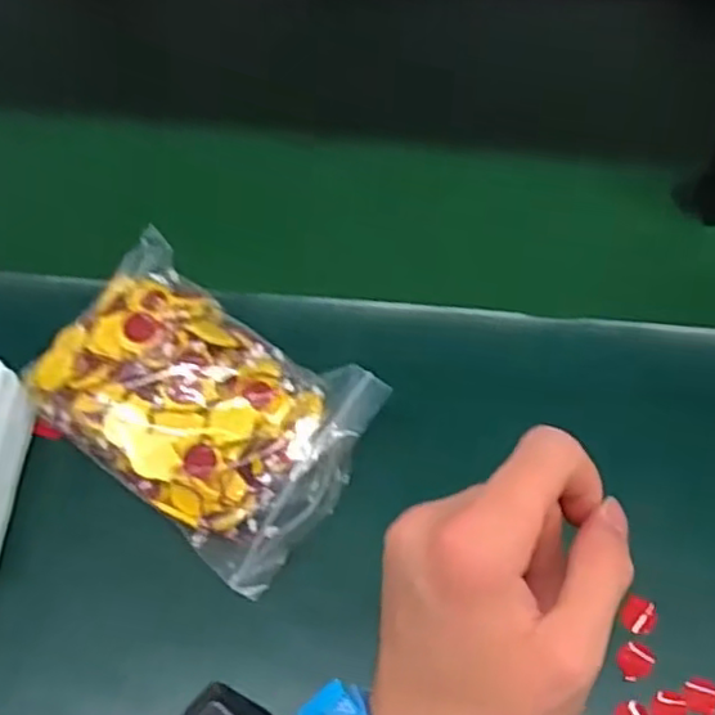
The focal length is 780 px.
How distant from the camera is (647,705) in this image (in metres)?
0.305

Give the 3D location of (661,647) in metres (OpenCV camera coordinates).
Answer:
(0.138, 0.131, 0.319)

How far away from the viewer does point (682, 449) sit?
372mm

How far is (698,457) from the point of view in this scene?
36.8 centimetres

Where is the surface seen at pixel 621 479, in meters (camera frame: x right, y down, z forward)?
(0.131, 0.061, 0.366)

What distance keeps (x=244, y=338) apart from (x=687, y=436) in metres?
0.223

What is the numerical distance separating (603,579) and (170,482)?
0.670 ft

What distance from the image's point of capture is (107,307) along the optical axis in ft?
1.315

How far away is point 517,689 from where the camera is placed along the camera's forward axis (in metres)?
0.205

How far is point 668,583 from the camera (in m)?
0.336

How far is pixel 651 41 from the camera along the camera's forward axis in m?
0.767

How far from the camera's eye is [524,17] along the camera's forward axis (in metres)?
0.798

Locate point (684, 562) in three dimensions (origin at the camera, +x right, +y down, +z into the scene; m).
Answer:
(0.155, 0.097, 0.341)

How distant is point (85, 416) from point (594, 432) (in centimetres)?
24.2

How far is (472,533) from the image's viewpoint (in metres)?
0.214
